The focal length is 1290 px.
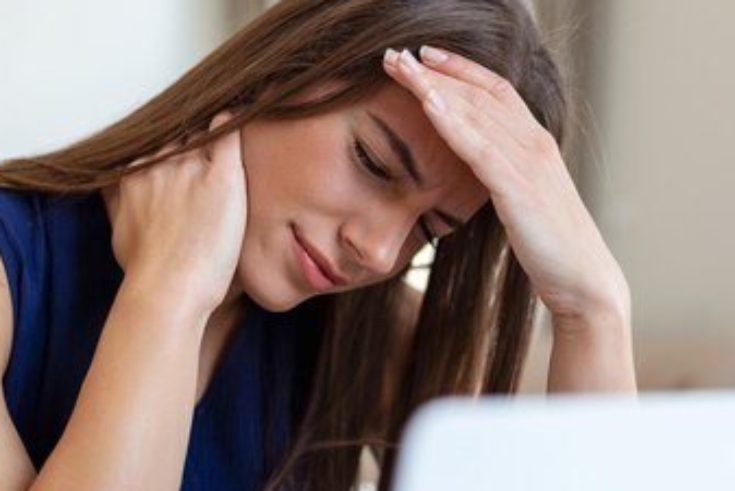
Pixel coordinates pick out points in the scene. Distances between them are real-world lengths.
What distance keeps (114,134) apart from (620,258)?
270 centimetres

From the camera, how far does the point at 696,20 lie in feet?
11.1

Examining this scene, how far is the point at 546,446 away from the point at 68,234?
2.47 feet

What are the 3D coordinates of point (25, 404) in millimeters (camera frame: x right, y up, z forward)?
(-276, -128, 1035)

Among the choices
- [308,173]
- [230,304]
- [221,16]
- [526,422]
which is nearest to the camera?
[526,422]

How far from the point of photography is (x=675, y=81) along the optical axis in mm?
3429

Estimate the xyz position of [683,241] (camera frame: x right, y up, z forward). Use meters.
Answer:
(0.84, 0.01, 3.41)

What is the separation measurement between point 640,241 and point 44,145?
1953 millimetres

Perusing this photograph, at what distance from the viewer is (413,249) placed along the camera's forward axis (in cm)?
108

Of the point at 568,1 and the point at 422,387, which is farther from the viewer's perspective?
the point at 568,1

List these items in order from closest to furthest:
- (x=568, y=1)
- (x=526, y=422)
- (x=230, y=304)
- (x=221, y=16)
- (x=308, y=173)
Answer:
(x=526, y=422) < (x=308, y=173) < (x=230, y=304) < (x=568, y=1) < (x=221, y=16)

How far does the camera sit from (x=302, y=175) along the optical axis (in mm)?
964

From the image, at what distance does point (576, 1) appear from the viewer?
11.5ft

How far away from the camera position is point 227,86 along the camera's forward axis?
1.00m

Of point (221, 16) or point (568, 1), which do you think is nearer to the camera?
point (568, 1)

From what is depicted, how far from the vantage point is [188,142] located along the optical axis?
3.26 feet

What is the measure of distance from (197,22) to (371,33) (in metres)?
3.72

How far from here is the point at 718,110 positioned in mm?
3335

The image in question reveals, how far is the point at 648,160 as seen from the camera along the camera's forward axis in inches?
137

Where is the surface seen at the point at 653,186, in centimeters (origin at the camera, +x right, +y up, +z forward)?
(77, 16, 348)

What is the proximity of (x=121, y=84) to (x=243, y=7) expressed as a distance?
1.86 feet

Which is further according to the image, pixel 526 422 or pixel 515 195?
pixel 515 195

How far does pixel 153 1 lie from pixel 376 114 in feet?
11.9
